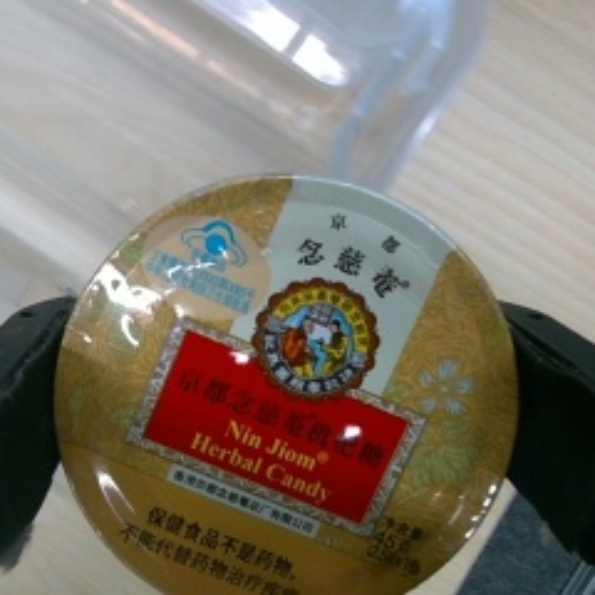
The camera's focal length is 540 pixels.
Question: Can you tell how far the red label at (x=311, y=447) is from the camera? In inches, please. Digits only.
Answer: 2.8

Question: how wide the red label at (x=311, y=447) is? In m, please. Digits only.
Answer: 0.012

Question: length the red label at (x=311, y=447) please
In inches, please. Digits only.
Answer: 1.2

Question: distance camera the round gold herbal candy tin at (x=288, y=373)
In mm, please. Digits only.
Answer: 69

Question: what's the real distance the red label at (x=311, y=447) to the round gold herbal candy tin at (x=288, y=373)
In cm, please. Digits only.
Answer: 1.0

